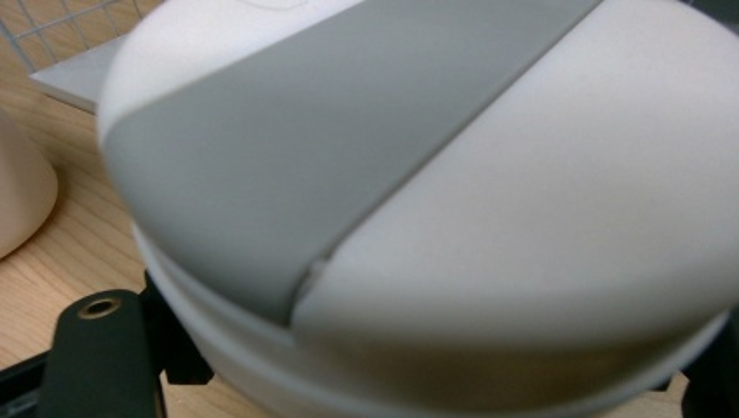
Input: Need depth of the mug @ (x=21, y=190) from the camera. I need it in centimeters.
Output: 16.7 centimeters
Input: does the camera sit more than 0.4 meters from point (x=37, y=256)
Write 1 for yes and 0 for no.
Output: 0
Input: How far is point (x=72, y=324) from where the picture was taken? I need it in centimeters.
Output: 6.3 centimeters
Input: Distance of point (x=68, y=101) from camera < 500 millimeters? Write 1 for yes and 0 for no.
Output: 1
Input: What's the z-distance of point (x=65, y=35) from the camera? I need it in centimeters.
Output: 32.5 centimeters
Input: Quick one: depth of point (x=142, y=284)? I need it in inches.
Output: 6.4 inches
